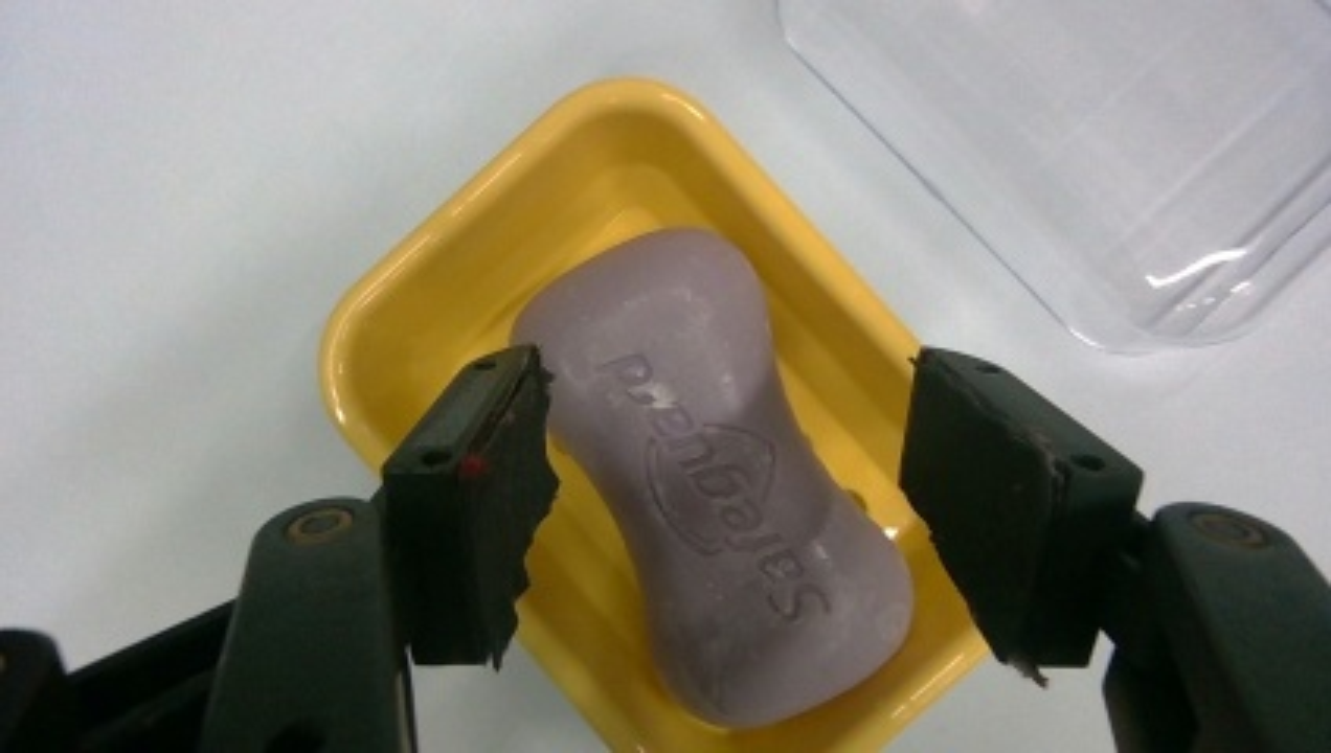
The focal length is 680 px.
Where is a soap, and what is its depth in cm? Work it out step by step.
Position in the image: (773, 575)
Opposite edges: (599, 255), (822, 701)
Size in pixels = √((822 - 599)² + (701 - 255)²) = 499 px
Physical size ≈ 8.4 cm
Distance from the camera = focal length · physical size / size in pixels = 680 · 8.4 / 499 = 11.4 cm
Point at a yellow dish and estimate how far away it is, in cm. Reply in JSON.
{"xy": [626, 164], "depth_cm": 14.3}
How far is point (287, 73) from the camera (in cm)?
16.8
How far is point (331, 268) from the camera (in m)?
0.166
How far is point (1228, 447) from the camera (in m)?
0.155
